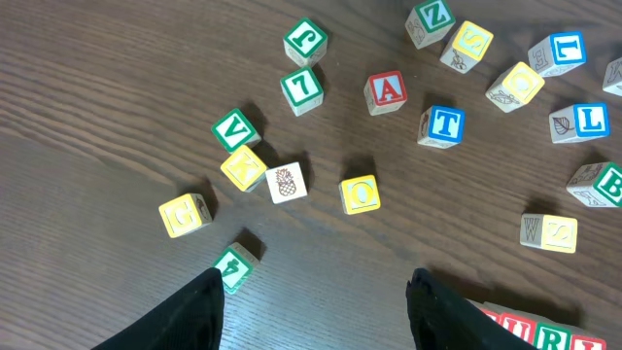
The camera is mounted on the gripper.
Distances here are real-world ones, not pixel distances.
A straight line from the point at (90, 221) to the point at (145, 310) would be 10.0 cm long.
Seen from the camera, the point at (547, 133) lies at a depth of 31.0 cm.
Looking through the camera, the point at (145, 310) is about 29.3 cm away.
